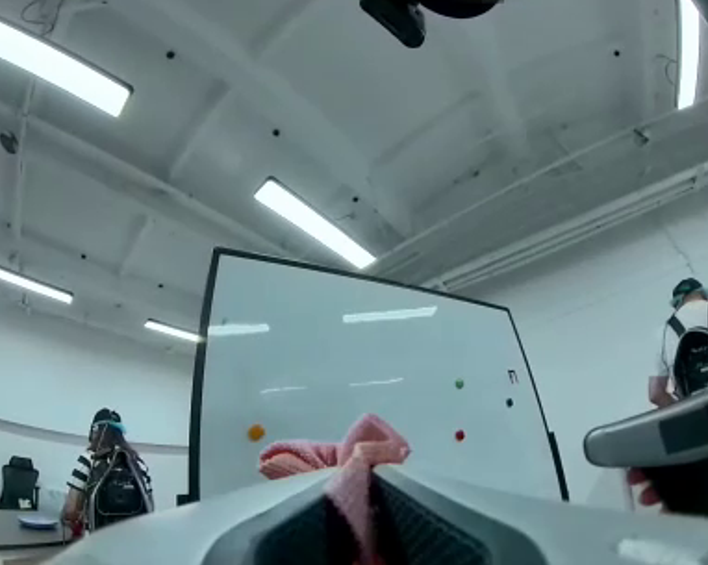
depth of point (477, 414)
78 cm
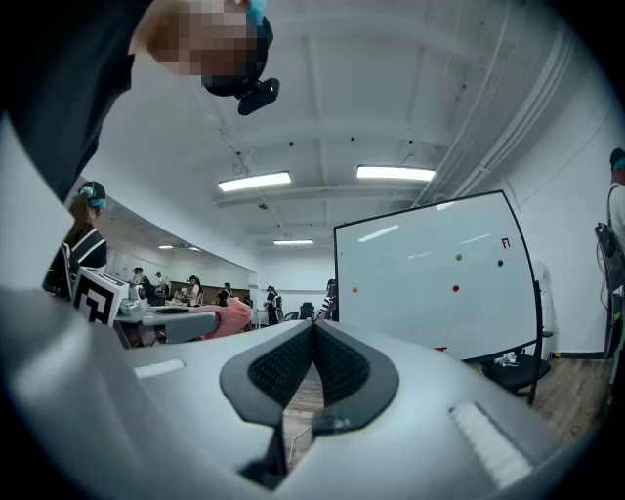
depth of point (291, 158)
252 cm
